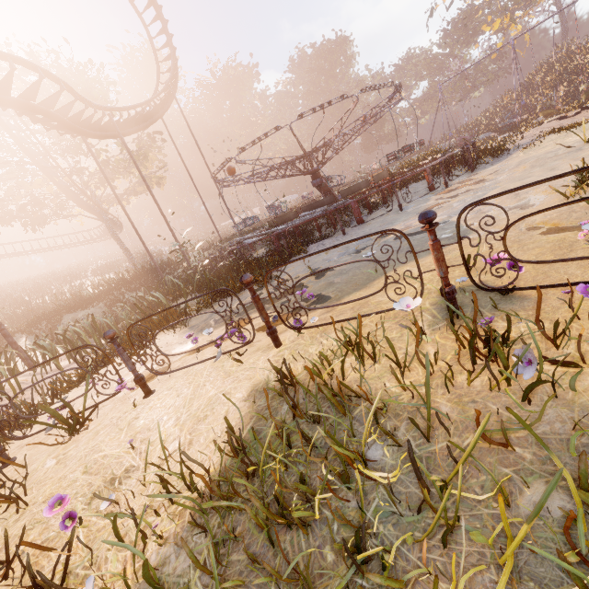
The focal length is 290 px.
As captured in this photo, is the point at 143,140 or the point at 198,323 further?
the point at 143,140

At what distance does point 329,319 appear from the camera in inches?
152

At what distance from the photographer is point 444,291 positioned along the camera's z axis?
2.50 metres

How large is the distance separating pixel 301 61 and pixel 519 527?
101 metres

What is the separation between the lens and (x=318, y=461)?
78.4 inches

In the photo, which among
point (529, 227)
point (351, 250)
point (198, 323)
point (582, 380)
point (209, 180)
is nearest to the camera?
point (582, 380)

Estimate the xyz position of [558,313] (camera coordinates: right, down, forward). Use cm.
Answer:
(198, 14, 221)

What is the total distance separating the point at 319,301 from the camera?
481 cm

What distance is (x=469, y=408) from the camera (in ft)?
6.08

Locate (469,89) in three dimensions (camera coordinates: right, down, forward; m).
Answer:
(30.96, -36.16, 52.00)

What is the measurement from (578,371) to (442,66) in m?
73.1

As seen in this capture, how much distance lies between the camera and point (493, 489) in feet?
4.72

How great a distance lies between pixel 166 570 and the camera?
185 centimetres

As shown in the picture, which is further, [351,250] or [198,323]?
[351,250]

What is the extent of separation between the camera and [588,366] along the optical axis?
1.75 m

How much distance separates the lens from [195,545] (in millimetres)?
1894

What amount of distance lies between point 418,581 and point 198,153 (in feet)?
240

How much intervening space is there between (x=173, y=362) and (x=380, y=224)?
6979mm

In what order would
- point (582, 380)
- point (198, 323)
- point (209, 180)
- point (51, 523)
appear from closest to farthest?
point (582, 380)
point (51, 523)
point (198, 323)
point (209, 180)

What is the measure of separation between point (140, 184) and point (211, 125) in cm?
4991

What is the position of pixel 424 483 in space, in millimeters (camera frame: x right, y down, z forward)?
(590, 857, 1334)

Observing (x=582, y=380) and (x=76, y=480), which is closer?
(x=582, y=380)

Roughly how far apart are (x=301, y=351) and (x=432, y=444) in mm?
1750
